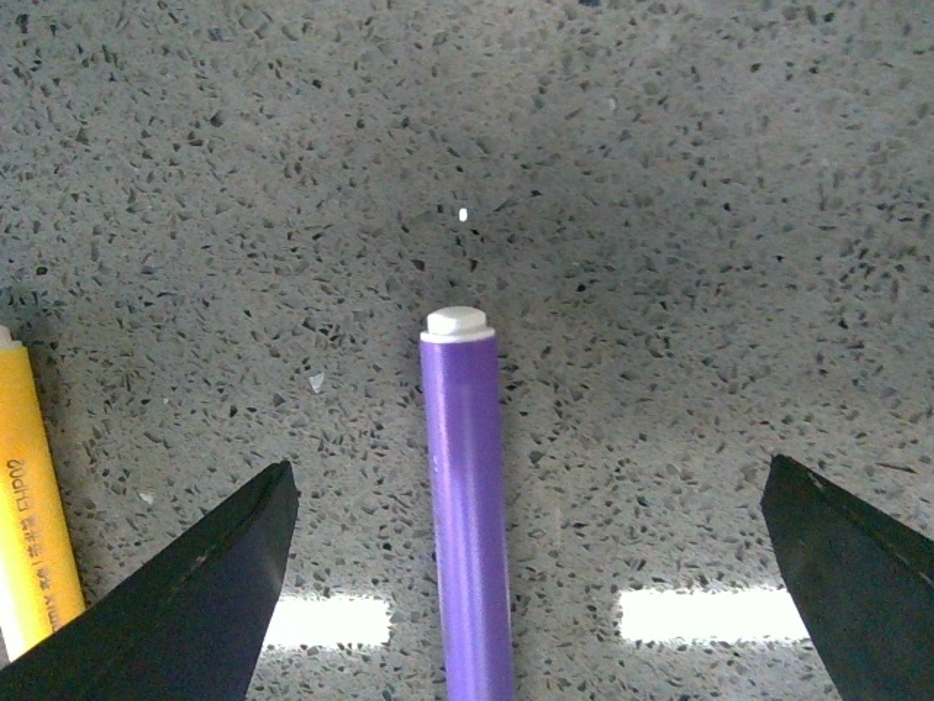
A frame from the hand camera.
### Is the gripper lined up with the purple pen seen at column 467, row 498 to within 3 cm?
yes

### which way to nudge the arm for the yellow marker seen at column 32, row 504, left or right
left

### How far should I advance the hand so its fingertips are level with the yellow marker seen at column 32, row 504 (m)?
0.02

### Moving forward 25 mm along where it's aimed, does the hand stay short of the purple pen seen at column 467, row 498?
no

